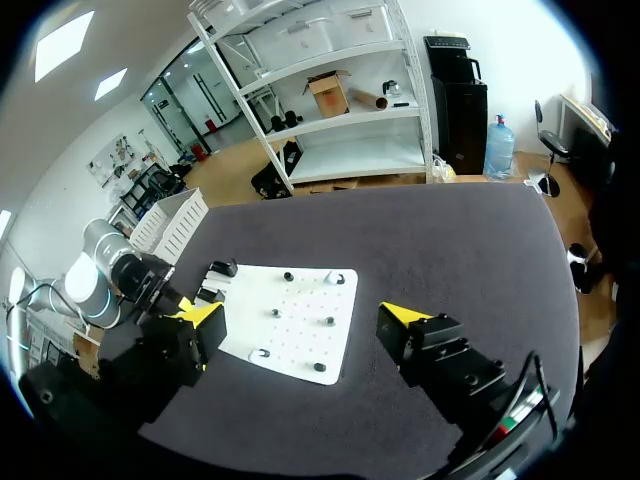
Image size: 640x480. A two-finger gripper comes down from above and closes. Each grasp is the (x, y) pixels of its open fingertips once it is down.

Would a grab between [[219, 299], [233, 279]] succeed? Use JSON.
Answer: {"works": false, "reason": "misses"}

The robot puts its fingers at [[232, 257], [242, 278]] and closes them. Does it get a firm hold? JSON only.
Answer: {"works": true}

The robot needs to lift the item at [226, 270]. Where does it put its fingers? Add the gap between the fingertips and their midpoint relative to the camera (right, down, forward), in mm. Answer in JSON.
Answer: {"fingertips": [[221, 286], [232, 257]], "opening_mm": 65, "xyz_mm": [-150, 71, 373]}

